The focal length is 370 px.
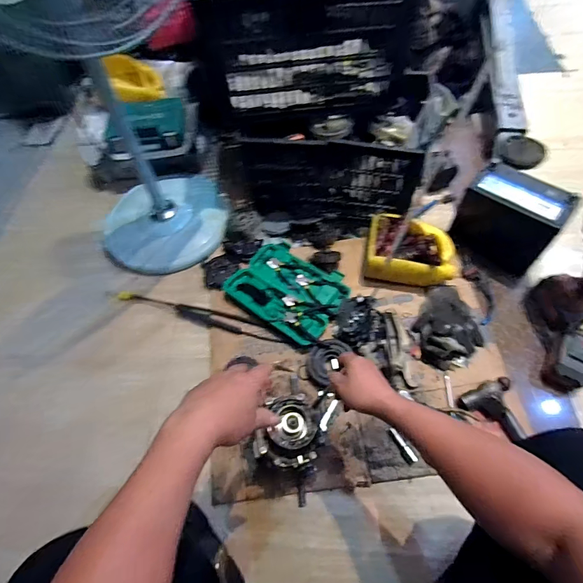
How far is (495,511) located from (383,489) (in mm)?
436

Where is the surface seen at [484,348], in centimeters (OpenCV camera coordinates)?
(46.8, 13.8, 88.8)

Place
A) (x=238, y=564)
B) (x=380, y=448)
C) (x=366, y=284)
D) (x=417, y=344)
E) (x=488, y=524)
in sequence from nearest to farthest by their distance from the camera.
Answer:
(x=488, y=524) < (x=238, y=564) < (x=380, y=448) < (x=417, y=344) < (x=366, y=284)

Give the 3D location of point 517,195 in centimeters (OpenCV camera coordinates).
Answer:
(54.4, -23.1, 88.3)

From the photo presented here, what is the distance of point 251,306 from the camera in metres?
0.97

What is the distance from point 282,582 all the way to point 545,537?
53.6 cm

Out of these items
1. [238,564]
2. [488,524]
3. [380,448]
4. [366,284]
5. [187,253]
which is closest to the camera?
[488,524]

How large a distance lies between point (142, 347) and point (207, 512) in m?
0.42

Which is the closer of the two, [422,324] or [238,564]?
[238,564]

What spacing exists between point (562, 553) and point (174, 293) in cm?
92.2

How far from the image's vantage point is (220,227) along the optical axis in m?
1.13

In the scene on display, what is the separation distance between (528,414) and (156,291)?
3.210 feet

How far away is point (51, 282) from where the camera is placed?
1.11 metres

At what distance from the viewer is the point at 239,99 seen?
3.022ft

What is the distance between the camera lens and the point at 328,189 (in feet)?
3.37

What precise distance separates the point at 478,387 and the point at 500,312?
0.23 metres

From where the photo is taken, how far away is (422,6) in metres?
1.24

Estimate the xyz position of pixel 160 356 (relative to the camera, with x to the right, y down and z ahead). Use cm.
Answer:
(-33.6, 16.7, 93.8)

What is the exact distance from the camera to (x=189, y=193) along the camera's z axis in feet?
3.90

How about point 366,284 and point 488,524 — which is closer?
point 488,524

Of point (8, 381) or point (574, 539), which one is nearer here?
point (574, 539)

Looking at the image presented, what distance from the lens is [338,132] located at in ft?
3.30

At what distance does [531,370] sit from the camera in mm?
859
